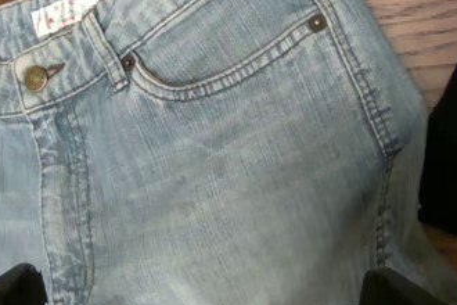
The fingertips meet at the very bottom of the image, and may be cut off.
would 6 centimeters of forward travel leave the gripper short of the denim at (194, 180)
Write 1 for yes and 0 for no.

1

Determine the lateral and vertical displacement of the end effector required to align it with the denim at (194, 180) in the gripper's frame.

0.5 centimeters left, 6.7 centimeters down

